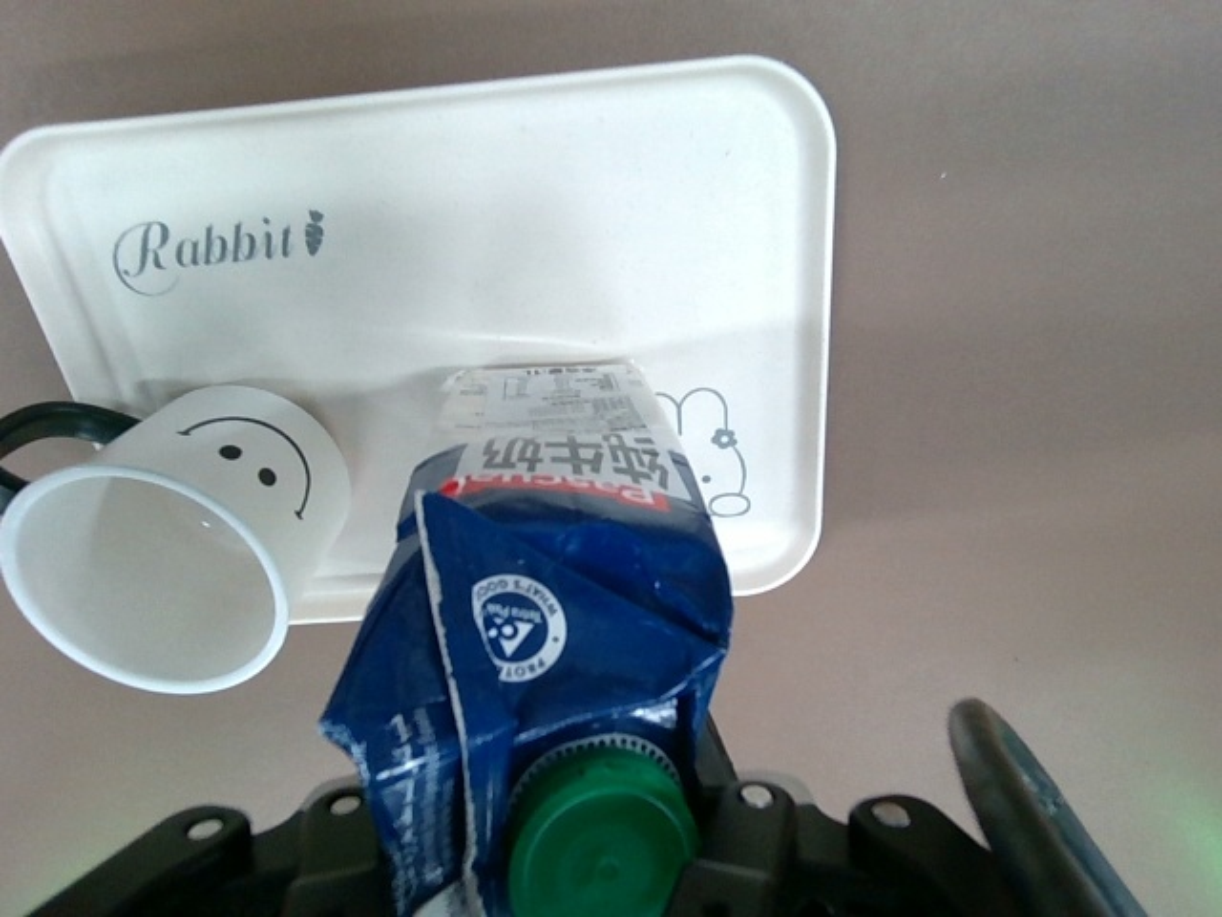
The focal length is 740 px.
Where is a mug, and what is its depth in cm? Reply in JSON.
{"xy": [174, 554], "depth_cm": 29.4}
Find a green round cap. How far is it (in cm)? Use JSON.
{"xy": [604, 837], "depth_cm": 10.8}
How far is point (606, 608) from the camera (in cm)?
12.5
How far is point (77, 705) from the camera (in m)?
0.394
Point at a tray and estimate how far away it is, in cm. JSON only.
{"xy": [480, 211], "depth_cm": 27.5}
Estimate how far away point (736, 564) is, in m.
0.342
